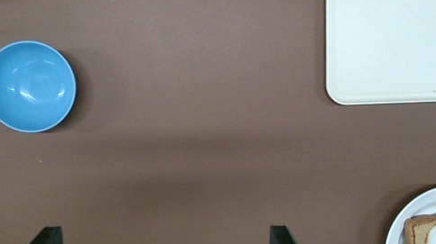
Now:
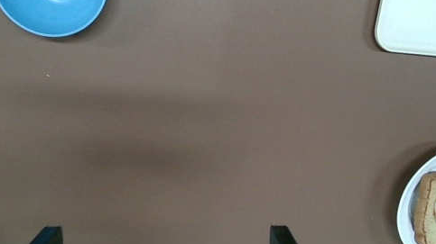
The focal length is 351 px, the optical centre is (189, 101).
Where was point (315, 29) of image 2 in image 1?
[269, 93]
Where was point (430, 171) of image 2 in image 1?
[414, 215]
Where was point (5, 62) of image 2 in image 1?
[5, 154]
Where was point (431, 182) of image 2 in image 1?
[414, 227]
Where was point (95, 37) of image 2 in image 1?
[75, 125]
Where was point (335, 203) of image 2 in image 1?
out of view
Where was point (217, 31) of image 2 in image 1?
[179, 107]
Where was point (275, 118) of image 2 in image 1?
[246, 178]
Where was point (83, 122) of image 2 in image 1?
[72, 198]
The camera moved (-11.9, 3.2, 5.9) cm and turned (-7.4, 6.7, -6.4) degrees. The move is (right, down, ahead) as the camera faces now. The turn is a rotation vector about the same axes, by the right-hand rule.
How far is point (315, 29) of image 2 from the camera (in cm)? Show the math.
Match in image 1: (269, 93)
Lens distortion: small
Without the rotation = (269, 93) rotated by (7.4, -6.7, 6.4) degrees = (230, 55)
Disparity in x = 230 - 315 = -85 px
Pixels from centre = 230 - 189 = 41 px
Depth = (focal length * move right - pixels from centre * move ahead) / disparity = (351 * (-11.9) - 41 * 5.9) / (-85) = (-4176.9 - 241.9) / (-85) = -4418.8 / (-85) = 52.0 cm
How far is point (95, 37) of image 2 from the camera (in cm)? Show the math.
Match in image 1: (75, 125)
Lens distortion: small
Without the rotation = (75, 125) rotated by (7.4, -6.7, 6.4) degrees = (28, 64)
Disparity in x = 28 - 95 = -67 px
Pixels from centre = 28 - 189 = -161 px
Depth = (focal length * move right - pixels from centre * move ahead) / disparity = (351 * (-11.9) - (-161) * 5.9) / (-67) = (-4176.9 - (-949.9)) / (-67) = -3227 / (-67) = 48.2 cm
